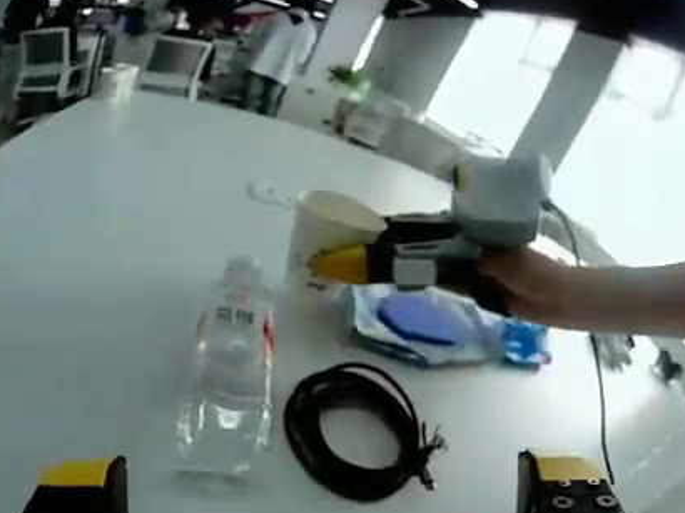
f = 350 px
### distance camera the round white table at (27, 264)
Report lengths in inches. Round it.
9 inches

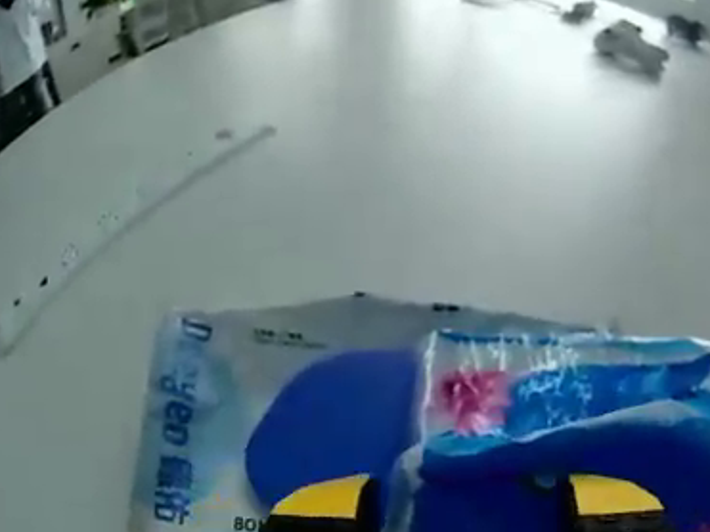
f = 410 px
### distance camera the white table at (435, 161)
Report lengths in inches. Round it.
11 inches

